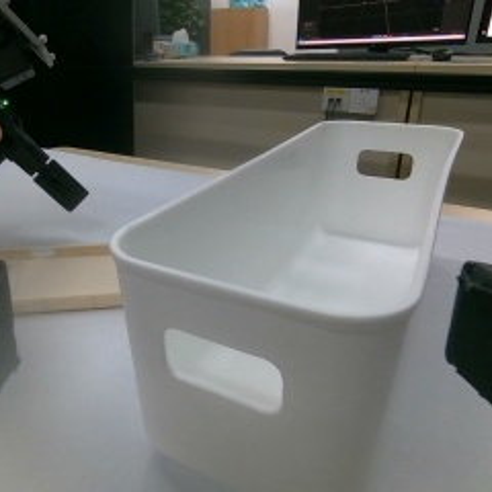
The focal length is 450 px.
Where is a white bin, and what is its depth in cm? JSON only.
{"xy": [271, 269], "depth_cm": 30.2}
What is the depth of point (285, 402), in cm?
12.9
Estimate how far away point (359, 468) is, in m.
0.134
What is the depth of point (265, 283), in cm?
29.6
